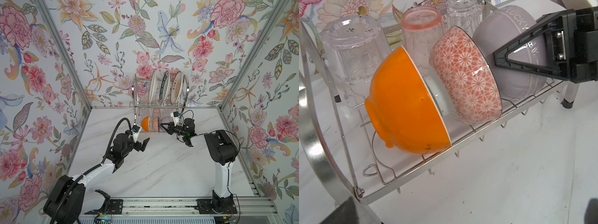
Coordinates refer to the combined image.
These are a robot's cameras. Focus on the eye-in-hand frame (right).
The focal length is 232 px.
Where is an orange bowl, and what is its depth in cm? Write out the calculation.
Position in the image: (406, 102)
Endpoints: (379, 67), (425, 154)
Size in the image = √((425 − 379)² + (154 − 67)²) = 98 px
Actual size ≈ 9.7 cm
Depth = focal length × actual size ÷ size in the image = 232 × 9.7 ÷ 98 = 23.0 cm
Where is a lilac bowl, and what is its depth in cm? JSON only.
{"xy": [502, 24], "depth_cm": 27.2}
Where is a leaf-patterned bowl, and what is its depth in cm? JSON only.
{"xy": [463, 74], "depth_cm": 24.3}
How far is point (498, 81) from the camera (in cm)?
27.2
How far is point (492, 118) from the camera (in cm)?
27.1
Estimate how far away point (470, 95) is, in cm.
24.5
